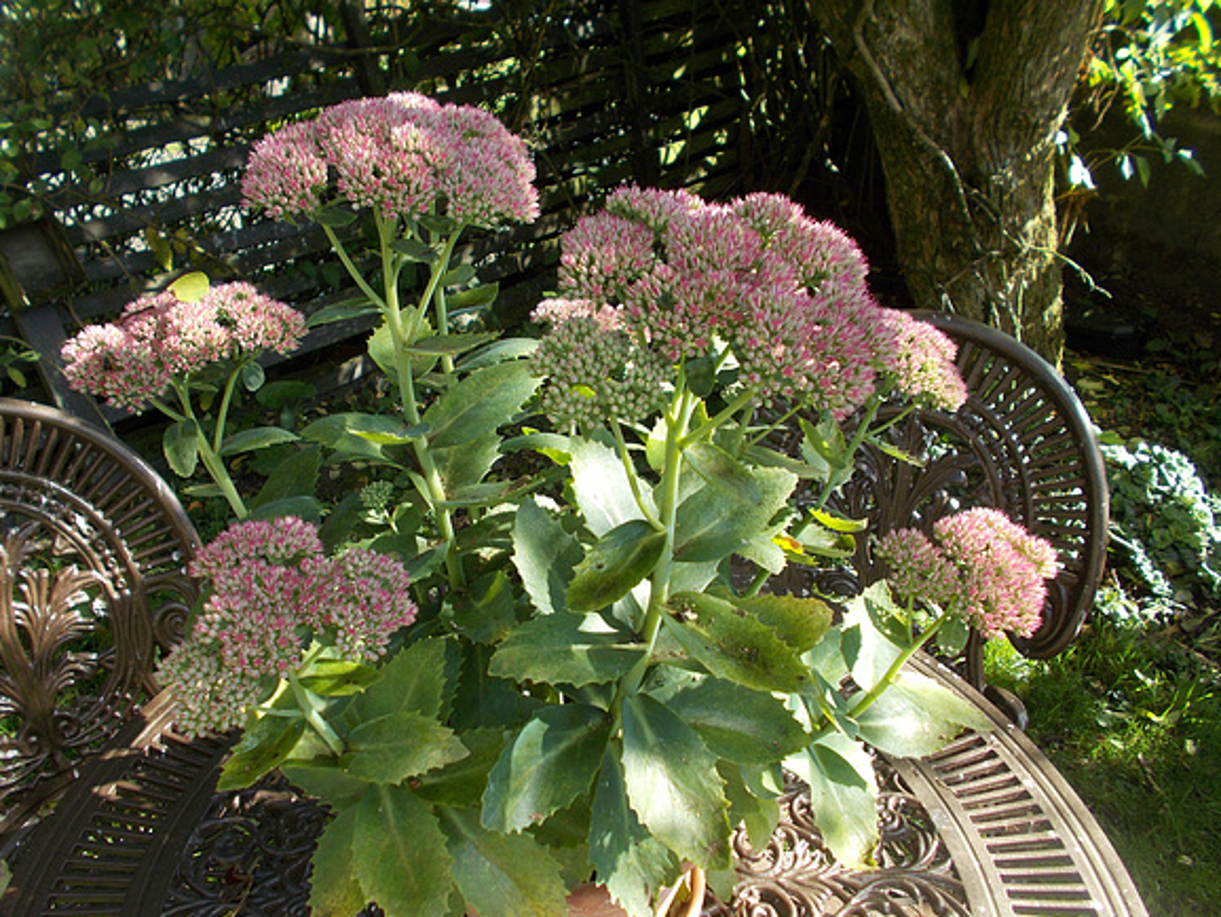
(1) The pink flower cluster at (738, 290) or the flower head at (396, 163): which one is farther away from the camera?
Solution: the flower head
(2) What does the pink flower cluster at (738, 290) measure lengthwise? No need to be exact.
Solution: around 7 in
(3) Looking at this picture, how long is the flower head at (396, 163)? No need to be exact.
Solution: around 7 in
(4) Give an estimate of the distance between the pink flower cluster at (738, 290) and the flower head at (396, 163). No need to be exact.
Solution: around 9 in
(5) Find the distance between the decorative metal chair at (998, 472) and the camera. No need to be exact.
Solution: around 37 in
